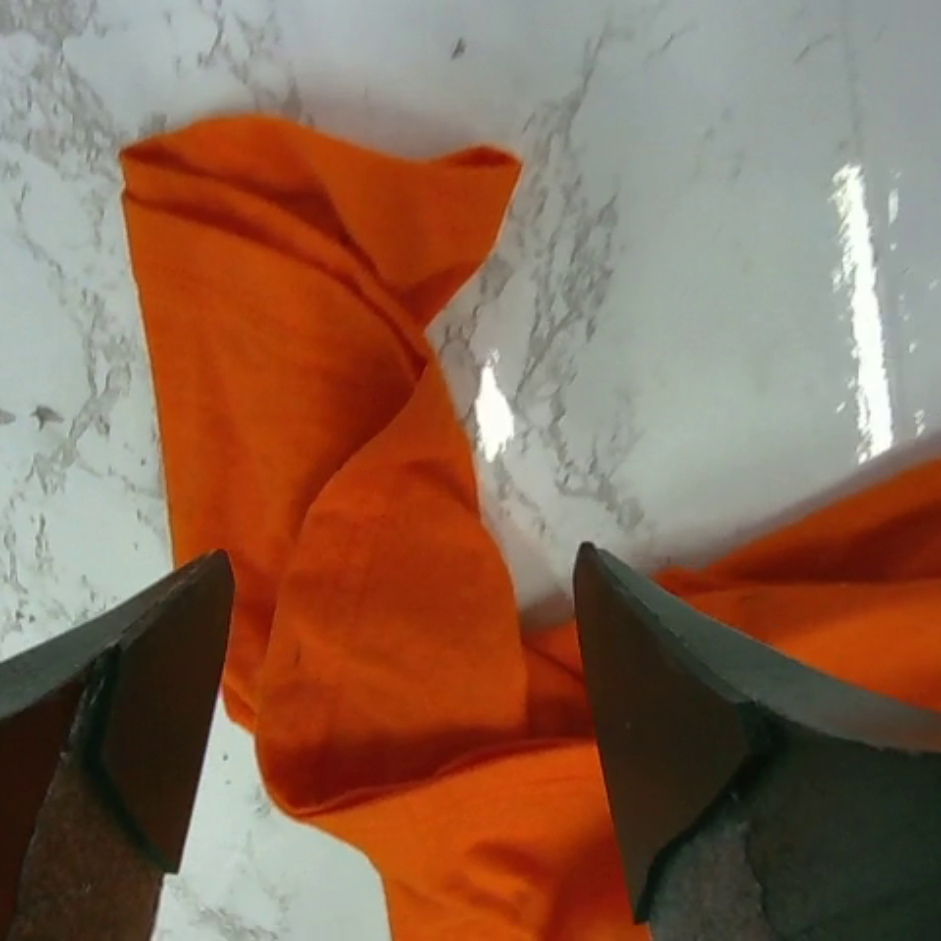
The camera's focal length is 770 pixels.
Please report the distance between the fingertips and the orange cloth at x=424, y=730. Measure in centimeters. Tell me briefly. 6.3 cm away.
